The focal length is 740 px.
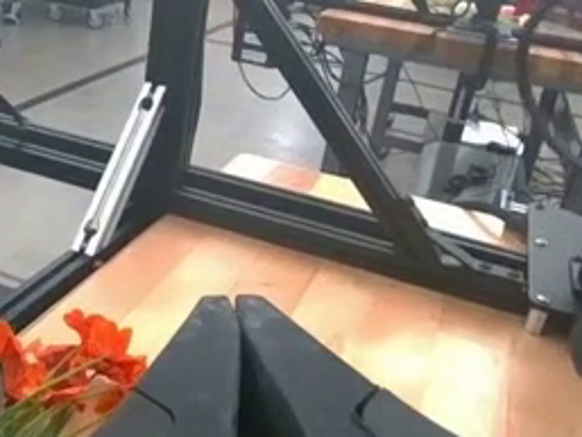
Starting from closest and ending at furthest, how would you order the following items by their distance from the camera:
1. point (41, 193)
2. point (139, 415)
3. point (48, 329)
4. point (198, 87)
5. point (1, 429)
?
point (139, 415) → point (1, 429) → point (48, 329) → point (198, 87) → point (41, 193)

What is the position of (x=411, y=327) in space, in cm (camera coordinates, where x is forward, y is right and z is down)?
(52.2, 7.9, 7.4)

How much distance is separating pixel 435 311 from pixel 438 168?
2.284m

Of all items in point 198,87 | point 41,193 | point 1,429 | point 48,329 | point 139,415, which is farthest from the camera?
point 41,193

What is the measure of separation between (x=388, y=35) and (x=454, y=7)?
0.964ft

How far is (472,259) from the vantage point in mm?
583

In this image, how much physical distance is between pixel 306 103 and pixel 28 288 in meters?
0.247

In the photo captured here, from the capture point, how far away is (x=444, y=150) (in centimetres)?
293.1

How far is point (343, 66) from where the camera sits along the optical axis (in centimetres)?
189.1

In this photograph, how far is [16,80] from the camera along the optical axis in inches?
129.81

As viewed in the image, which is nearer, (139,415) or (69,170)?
(139,415)

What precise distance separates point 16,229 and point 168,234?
1712 millimetres

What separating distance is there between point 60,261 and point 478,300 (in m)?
0.308

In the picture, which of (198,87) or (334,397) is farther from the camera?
(198,87)

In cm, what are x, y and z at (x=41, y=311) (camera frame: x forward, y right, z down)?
(45.8, -16.1, 6.0)

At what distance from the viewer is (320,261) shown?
58.9 cm

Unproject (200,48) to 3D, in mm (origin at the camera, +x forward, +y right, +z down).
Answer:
(567, -72, -132)

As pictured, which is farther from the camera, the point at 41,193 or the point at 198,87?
the point at 41,193

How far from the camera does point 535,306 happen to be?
1.778 feet

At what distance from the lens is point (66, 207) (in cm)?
231.5

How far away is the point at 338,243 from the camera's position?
0.590m

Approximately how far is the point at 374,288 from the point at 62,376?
0.899ft

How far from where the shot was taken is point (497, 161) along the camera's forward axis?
2.943 meters
